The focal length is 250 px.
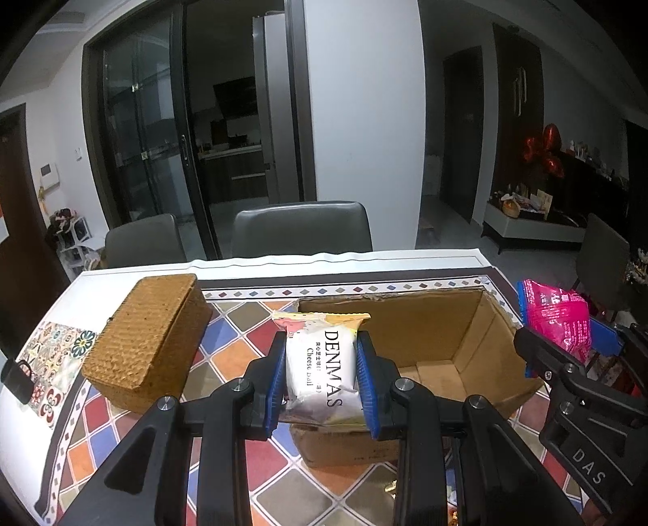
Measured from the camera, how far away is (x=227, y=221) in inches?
105.70

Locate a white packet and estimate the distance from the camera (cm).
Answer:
[320,364], 9.5 cm

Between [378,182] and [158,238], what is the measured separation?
108.0cm

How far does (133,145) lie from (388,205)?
170.4 cm

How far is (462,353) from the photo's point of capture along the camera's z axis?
308 millimetres

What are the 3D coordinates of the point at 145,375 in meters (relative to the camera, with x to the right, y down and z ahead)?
(-0.226, 0.129, 0.243)

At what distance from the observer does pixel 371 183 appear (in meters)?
1.254

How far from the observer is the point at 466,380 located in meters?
0.291

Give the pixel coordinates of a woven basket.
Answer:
(150, 336)

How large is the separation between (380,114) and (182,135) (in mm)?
1111

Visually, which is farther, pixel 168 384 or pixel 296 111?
pixel 296 111

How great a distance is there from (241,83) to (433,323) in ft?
11.667

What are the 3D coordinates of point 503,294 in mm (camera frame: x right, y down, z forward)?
(418, 44, 459)

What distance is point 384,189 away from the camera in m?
1.276

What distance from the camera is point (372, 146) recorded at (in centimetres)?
113.9

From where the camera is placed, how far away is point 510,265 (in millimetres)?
1764

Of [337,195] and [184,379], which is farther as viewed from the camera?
[337,195]

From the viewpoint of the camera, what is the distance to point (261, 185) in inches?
122.58

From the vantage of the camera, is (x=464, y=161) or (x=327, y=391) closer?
(x=327, y=391)
